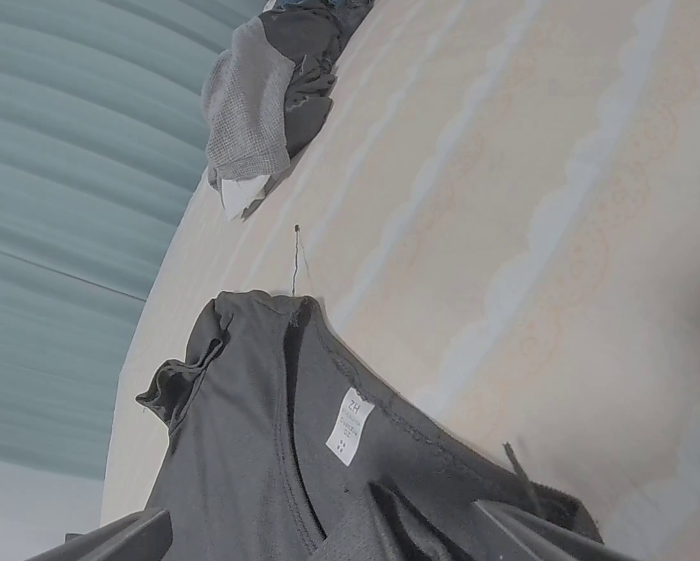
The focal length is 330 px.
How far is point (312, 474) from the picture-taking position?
14.6cm

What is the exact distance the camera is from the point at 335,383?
160 millimetres

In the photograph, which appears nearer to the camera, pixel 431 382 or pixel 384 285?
pixel 431 382

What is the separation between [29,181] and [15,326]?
0.816m

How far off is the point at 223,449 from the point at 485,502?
19.9 centimetres

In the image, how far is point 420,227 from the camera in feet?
0.529

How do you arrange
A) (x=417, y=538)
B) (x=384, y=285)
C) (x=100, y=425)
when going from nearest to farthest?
(x=417, y=538)
(x=384, y=285)
(x=100, y=425)

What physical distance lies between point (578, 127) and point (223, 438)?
0.276 metres

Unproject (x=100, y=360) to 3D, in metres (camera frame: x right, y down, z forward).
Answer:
(-1.446, 0.411, 1.574)

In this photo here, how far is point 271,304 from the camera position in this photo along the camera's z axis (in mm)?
224

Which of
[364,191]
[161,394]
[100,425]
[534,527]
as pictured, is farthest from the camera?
[100,425]

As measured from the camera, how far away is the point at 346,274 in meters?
0.193

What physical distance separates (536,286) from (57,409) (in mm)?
2546

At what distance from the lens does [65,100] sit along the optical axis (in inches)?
41.11

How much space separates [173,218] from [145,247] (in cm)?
19.8

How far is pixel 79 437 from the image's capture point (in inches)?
67.12

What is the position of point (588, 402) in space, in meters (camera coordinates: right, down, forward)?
(0.067, 0.030, 0.079)

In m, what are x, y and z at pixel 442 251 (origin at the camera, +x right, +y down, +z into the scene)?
(0.040, -0.013, 0.145)

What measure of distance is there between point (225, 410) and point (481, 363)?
0.662 feet

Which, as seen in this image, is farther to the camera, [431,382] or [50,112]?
[50,112]

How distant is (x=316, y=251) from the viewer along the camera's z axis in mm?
231

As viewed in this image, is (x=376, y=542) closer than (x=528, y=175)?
Yes

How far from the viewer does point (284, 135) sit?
31.3 centimetres
